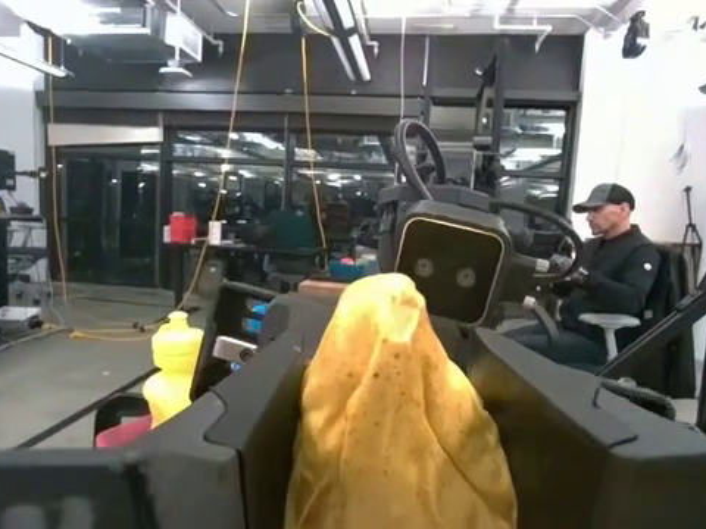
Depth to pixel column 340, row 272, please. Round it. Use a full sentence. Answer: Pixel column 340, row 272 has a depth from the camera of 221 centimetres.
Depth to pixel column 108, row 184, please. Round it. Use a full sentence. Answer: Pixel column 108, row 184 has a depth from the camera of 464 centimetres.
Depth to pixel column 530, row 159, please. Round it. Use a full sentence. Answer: Pixel column 530, row 159 has a depth from the camera of 427 centimetres.
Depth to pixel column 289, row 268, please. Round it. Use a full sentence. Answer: Pixel column 289, row 268 has a depth from the camera of 396 centimetres.
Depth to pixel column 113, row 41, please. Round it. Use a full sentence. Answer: Pixel column 113, row 41 has a depth from the camera of 416 centimetres.
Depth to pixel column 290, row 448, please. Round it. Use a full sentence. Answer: Pixel column 290, row 448 has a depth from the camera of 9 centimetres.
